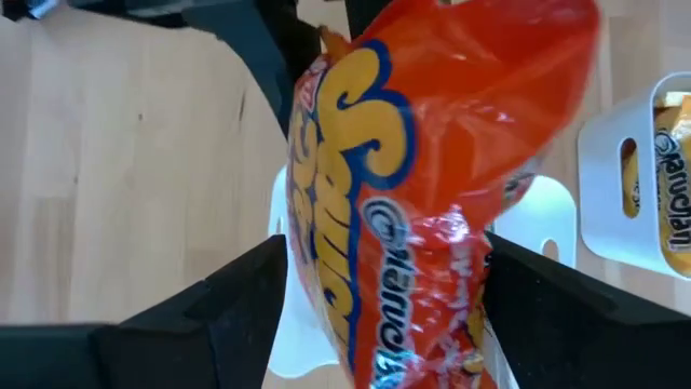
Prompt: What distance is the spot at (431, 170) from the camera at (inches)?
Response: Close to 2.7 inches.

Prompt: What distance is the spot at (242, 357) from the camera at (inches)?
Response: Close to 2.8 inches.

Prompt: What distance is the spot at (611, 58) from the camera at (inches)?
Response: Close to 12.5 inches.

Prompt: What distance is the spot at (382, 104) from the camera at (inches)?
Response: Close to 2.8 inches.

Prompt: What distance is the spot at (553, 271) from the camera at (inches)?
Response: Close to 3.0 inches.

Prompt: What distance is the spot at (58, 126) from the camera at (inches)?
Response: Close to 11.8 inches.

